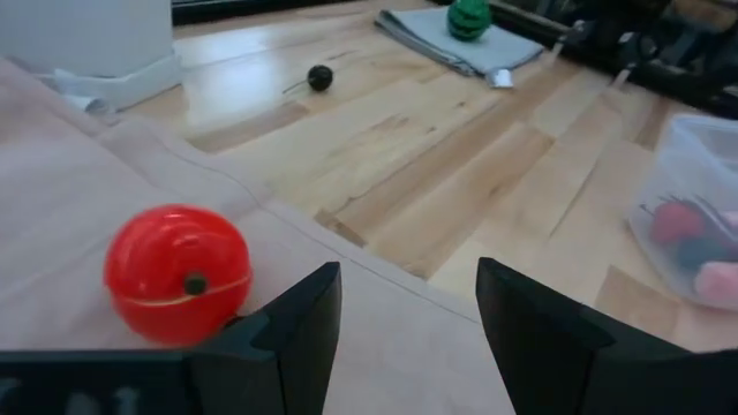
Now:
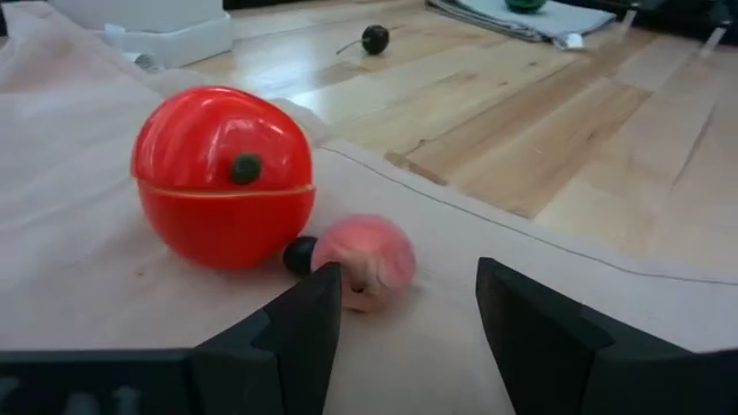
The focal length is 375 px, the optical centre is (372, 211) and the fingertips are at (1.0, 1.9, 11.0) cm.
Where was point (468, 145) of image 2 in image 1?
[389, 203]
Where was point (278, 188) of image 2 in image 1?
[219, 286]
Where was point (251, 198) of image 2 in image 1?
[198, 297]
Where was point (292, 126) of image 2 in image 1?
[230, 229]
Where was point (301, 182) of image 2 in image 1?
[238, 276]
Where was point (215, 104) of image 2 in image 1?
[168, 227]
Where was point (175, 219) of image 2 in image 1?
[139, 316]
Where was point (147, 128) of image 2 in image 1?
[114, 247]
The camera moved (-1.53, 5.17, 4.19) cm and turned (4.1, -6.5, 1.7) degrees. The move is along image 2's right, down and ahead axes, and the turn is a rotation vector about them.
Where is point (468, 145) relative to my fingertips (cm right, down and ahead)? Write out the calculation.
Same point in image 1: (389, 203)
Lens distortion: small
Corrected for the turn = (389, 203) rotated by (-4.1, 6.5, -1.7) degrees = (432, 229)
Disparity in y = 229 − 145 = 84 px
Pixels from centre = 229 − 211 = 18 px
Depth = (focal length × move down − pixels from centre × move ahead) / disparity = (375 × 5.17 − 18 × 4.19) / 84 = (1938.75 − 75.42) / 84 = 1863.33 / 84 = 22.2 cm
Right of the camera = (x − centre x) × depth / focal length = (468 − 372) × 22.2 / 375 = 5.7 cm
Down from the camera = (y − centre y) × depth / focal length = (145 − 211) × 22.2 / 375 = -3.9 cm
From the fingertips = (right, down, depth) − fingertips = (5.7, -3.9, 22.2) − (1.0, 1.9, 11.0) = (4.7, -5.8, 11.2) cm
Between the fingers? no
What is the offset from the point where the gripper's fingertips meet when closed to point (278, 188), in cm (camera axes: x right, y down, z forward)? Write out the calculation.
Same point in image 1: (219, 286)
Lens distortion: small
Corrected for the turn = (219, 286) rotated by (-4.1, 6.5, -1.7) degrees = (267, 315)
Disparity in y = 315 − 188 = 127 px
Pixels from centre = 315 − 211 = 104 px
Depth = (focal length × move down − pixels from centre × move ahead) / disparity = (375 × 5.17 − 104 × 4.19) / 127 = (1938.75 − 435.76) / 127 = 1502.99 / 127 = 11.8 cm
Right of the camera = (x − centre x) × depth / focal length = (278 − 372) × 11.8 / 375 = -3.0 cm
Down from the camera = (y − centre y) × depth / focal length = (188 − 211) × 11.8 / 375 = -0.7 cm
From the fingertips = (right, down, depth) − fingertips = (-3.0, -0.7, 11.8) − (1.0, 1.9, 11.0) = (-4.0, -2.6, 0.8) cm
Between the fingers? no
